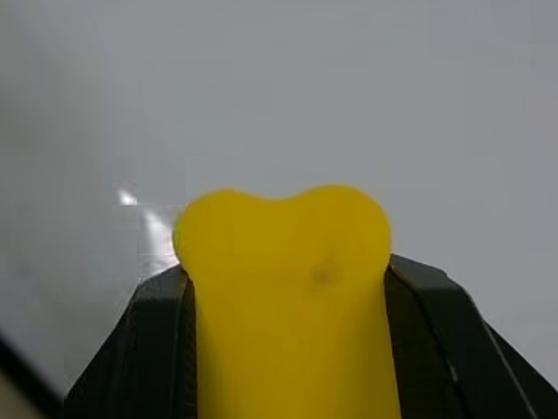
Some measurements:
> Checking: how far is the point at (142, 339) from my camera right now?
That's 7.4cm.
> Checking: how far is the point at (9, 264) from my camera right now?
That's 11.6cm.
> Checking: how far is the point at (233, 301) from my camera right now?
That's 9.1cm.
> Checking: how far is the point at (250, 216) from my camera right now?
That's 9.7cm.
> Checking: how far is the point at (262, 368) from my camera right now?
That's 8.6cm.
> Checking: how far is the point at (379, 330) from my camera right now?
That's 9.1cm.
